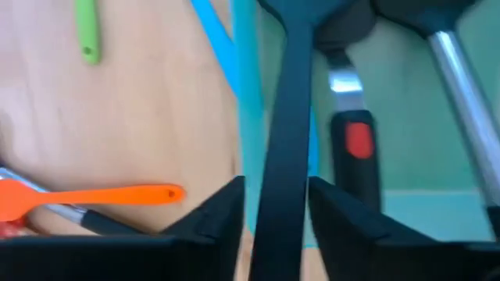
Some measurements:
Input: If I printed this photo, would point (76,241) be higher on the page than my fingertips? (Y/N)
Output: N.
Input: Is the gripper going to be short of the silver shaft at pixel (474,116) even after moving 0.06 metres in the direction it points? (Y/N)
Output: N.
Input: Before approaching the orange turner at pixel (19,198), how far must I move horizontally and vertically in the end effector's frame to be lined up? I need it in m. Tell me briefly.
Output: Move 0.230 metres left and 0.075 metres down.
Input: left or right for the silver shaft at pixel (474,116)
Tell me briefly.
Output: For the silver shaft at pixel (474,116), it's right.
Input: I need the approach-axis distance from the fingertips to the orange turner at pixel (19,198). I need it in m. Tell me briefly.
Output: Estimated 0.107 metres.
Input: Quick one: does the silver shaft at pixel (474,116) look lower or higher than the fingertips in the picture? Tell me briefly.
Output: The silver shaft at pixel (474,116) is higher in the picture.
